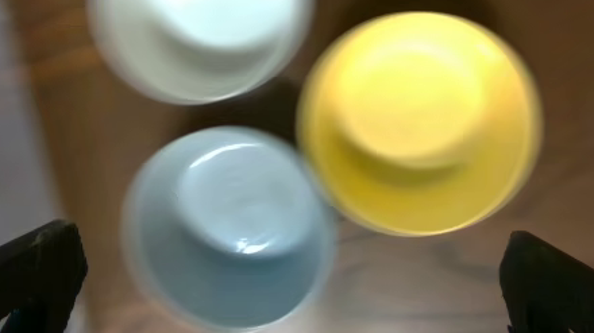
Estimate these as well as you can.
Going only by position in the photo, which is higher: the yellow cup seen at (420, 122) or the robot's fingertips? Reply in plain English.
In the photo, the yellow cup seen at (420, 122) appears higher than the robot's fingertips.
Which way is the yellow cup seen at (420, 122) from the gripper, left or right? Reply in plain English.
The yellow cup seen at (420, 122) lies to the gripper's right.
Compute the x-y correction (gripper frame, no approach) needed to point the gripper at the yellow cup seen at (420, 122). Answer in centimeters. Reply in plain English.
The in-plane displacement from the gripper axis to the yellow cup seen at (420, 122) amounts to 8.3 centimetres to the right and 5.5 centimetres down.
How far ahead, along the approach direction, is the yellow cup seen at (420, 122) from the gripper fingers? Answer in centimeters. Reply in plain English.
To be level with the yellow cup seen at (420, 122), the gripper must still advance 17.4 centimetres.
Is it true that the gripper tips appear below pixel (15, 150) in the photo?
Yes.
